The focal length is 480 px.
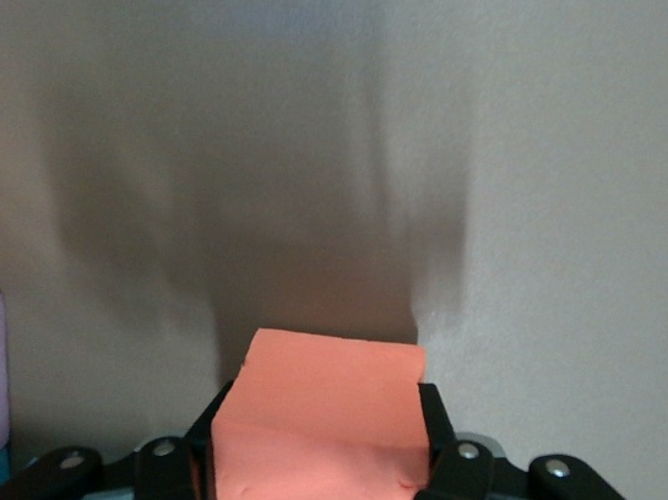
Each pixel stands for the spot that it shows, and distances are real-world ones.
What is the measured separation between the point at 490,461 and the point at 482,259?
75 mm

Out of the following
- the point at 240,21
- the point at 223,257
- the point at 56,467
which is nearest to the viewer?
the point at 56,467

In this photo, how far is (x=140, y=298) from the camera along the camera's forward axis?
0.581 ft

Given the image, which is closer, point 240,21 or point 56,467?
point 56,467

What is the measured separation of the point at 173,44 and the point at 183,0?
0.014 m

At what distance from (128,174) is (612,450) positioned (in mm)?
212

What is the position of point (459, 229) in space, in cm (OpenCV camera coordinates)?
(4.4, -0.7, 16.4)

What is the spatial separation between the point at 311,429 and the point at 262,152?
9.0cm

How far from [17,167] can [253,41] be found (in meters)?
0.092

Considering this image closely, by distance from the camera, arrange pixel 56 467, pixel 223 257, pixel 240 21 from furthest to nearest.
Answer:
1. pixel 223 257
2. pixel 240 21
3. pixel 56 467

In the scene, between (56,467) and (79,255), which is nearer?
(56,467)

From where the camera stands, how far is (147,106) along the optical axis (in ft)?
0.522

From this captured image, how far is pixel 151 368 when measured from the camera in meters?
0.185

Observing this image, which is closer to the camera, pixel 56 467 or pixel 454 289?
pixel 56 467

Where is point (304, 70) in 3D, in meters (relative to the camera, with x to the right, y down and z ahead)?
(-0.009, -0.058, 0.153)

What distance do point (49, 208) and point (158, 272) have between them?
0.043 m

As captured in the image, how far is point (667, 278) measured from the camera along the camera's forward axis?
16.5 centimetres

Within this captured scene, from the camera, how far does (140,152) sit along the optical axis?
163 millimetres

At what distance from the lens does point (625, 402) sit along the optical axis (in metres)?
0.179

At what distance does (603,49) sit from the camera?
0.480 ft

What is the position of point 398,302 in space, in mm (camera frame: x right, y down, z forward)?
(24, 19, 173)

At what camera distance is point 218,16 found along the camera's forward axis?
0.151 metres

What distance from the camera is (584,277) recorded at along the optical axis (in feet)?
0.547
